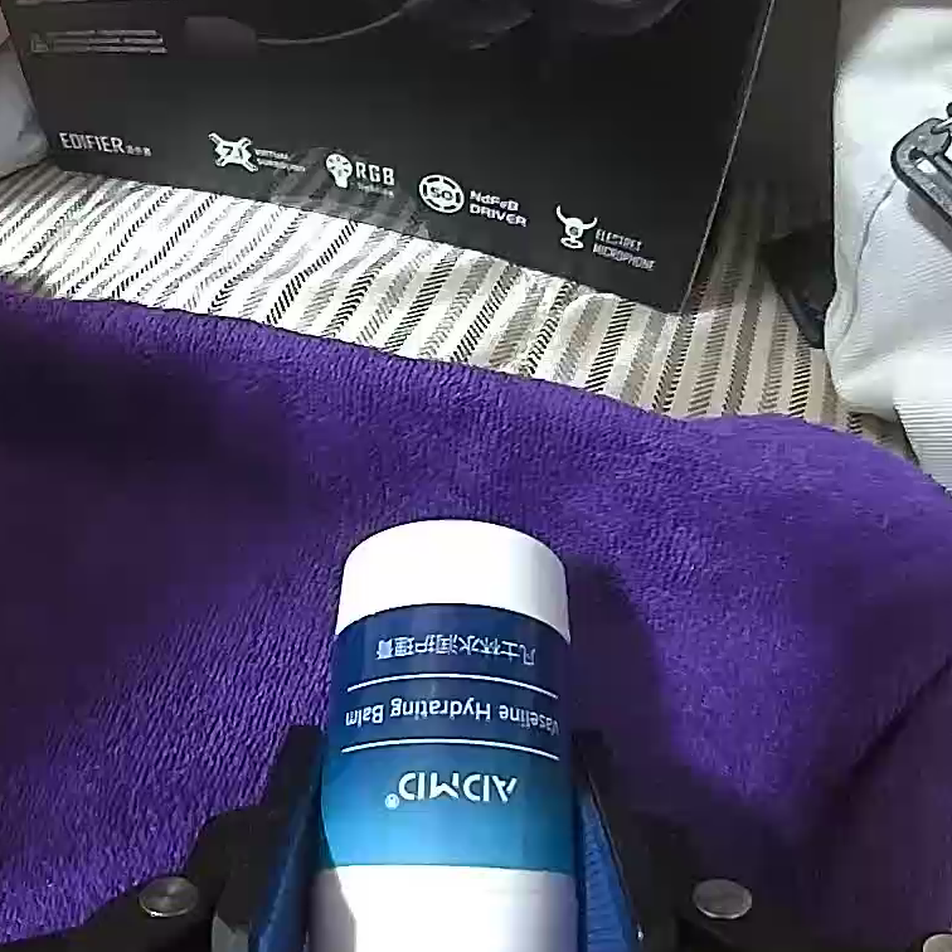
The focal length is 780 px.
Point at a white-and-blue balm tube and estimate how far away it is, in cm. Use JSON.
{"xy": [446, 854], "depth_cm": 8.5}
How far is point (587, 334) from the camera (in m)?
0.178
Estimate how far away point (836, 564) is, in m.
0.111
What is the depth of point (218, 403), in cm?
13.3
